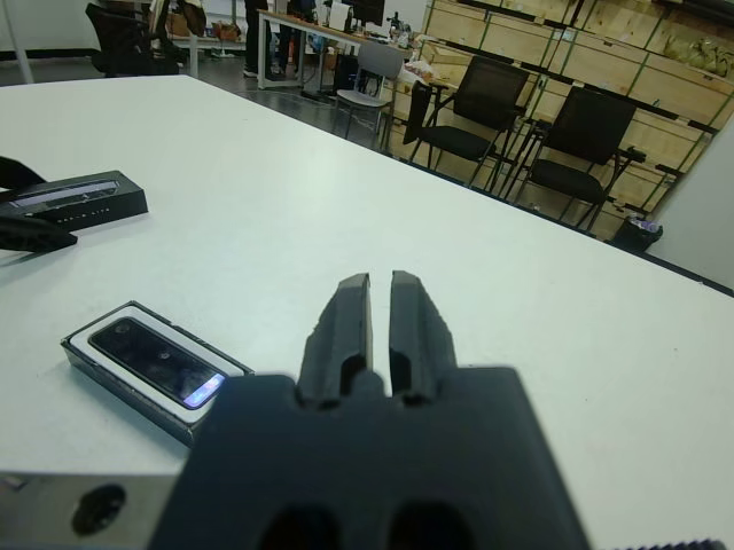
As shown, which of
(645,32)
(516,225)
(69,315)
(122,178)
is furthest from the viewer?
(645,32)

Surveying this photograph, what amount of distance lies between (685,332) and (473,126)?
230.9cm

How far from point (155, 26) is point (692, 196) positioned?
10.971 ft

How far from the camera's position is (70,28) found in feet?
8.467

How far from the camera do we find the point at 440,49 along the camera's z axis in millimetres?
2456

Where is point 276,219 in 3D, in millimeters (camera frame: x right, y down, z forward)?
(-120, -88, 400)

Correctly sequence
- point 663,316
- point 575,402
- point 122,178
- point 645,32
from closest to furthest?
point 575,402, point 122,178, point 663,316, point 645,32

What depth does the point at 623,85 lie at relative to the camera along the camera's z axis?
6.573 feet

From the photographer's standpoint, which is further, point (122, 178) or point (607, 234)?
point (607, 234)

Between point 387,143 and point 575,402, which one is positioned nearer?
point 575,402

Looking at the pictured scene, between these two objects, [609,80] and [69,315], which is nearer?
[69,315]

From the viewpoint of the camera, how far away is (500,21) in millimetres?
2204

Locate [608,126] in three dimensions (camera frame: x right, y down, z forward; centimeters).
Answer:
(135.5, -98.9, 199.2)

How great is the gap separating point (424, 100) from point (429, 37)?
69.2 centimetres

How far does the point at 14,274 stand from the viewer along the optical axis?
255 mm

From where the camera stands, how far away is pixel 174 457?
18.5cm

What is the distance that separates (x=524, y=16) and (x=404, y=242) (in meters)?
2.564

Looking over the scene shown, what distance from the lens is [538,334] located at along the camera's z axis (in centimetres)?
34.2

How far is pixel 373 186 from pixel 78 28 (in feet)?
12.365

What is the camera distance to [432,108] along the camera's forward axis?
2340 mm

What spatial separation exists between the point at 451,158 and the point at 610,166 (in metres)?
1.025

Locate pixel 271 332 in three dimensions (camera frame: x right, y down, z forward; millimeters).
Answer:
(-85, 31, 269)

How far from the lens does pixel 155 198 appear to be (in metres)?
0.379
